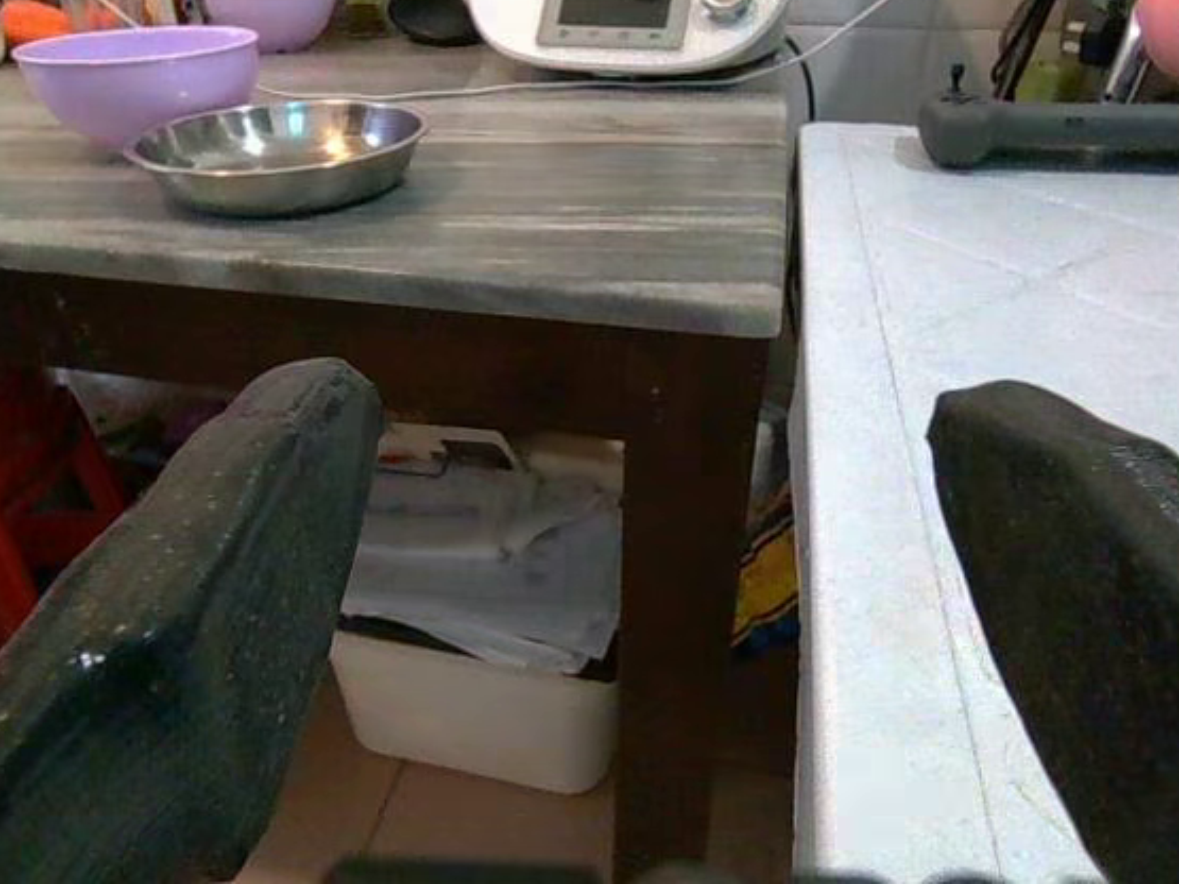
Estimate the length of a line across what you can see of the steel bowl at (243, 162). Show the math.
Actual size ~ 13.2 cm
Opposite edges: (151, 172), (415, 146)
Apparent size = sqrt((415 - 151)**2 + (172 - 146)**2) = 265 px
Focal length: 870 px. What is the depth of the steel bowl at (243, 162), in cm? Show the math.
Distance from the camera = focal length * actual size / apparent size = 870 * 13.2 / 265 = 43.3 cm
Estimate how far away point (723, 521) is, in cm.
43.8
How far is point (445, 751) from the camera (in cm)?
98.0
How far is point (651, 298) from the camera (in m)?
0.36
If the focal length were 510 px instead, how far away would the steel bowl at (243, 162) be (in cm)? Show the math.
Distance from the camera = focal length * actual size / apparent size = 510 * 13.2 / 265 = 25.4 cm
